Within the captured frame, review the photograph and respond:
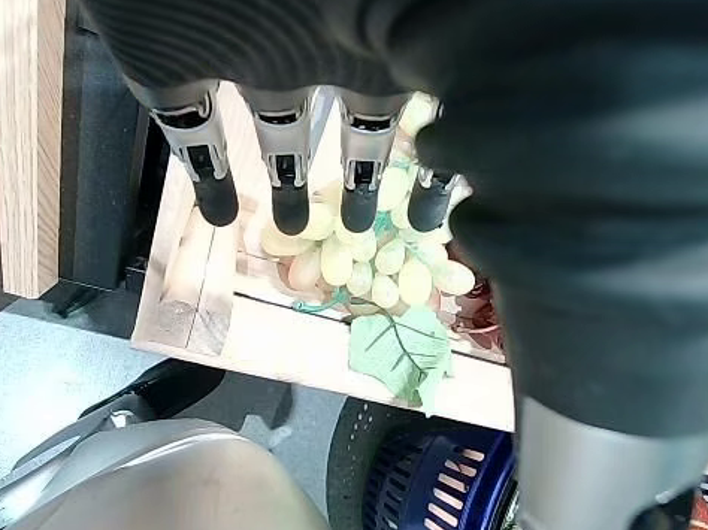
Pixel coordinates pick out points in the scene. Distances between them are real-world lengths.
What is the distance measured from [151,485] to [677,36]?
0.183 metres

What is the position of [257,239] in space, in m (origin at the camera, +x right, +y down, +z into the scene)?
(-0.054, -0.014, 0.260)

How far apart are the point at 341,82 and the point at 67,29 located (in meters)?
0.147

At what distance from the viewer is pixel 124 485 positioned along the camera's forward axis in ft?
0.529

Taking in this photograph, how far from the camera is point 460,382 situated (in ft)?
0.879

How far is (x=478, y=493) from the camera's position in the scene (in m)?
0.354

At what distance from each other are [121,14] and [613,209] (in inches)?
2.61

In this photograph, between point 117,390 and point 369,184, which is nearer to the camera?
point 369,184

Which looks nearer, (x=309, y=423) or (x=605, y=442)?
(x=605, y=442)

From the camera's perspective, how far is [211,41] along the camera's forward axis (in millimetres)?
73

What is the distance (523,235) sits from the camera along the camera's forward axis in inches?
1.97

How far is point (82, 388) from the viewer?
21.38 inches

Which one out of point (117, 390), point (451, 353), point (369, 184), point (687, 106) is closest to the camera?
point (687, 106)

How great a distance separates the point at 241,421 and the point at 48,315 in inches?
10.78

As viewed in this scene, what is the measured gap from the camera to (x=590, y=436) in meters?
0.058

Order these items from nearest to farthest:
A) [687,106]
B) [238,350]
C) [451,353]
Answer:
[687,106] → [238,350] → [451,353]

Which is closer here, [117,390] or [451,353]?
[451,353]

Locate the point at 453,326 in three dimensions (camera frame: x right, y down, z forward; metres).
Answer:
(0.065, 0.041, 0.309)

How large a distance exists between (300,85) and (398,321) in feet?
0.657

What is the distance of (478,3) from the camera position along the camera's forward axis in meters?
0.046

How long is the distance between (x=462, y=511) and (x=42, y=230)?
0.341m

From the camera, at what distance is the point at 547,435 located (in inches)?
2.45

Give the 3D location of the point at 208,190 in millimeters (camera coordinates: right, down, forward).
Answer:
(-45, -23, 146)
